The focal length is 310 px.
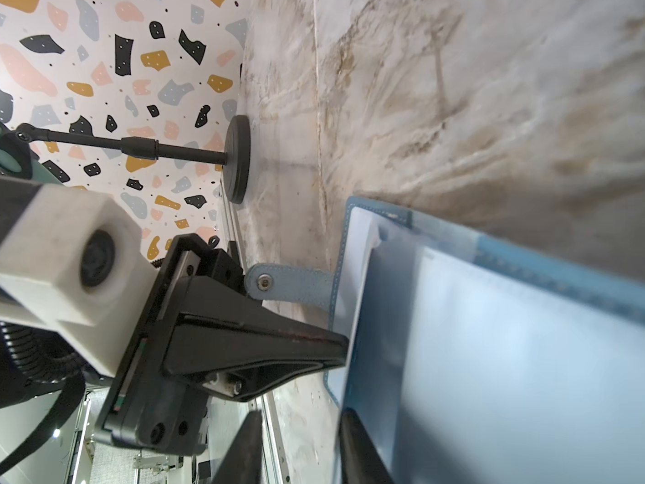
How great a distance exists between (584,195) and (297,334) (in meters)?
0.104

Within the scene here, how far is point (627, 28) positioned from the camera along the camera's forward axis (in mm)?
69

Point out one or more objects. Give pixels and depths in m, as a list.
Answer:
- black stand (237, 160): 0.381 m

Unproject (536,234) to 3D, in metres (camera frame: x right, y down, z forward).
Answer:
(0.054, -0.002, 0.082)

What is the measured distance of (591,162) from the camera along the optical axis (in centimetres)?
7.3

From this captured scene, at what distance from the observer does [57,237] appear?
0.080m

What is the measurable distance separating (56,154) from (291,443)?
596 mm

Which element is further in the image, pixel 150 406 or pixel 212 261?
pixel 212 261

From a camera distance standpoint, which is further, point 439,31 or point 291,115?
point 291,115

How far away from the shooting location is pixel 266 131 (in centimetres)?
31.6

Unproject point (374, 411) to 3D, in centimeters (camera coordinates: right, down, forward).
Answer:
(2.1, 6.7, 12.9)

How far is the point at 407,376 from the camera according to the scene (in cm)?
11.3

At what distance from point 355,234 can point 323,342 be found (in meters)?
0.050

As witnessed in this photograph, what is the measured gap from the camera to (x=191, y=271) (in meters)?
0.171

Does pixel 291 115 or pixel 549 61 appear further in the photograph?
pixel 291 115

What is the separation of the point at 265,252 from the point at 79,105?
43.4 centimetres

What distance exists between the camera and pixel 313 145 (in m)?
0.210

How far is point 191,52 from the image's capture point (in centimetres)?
48.2
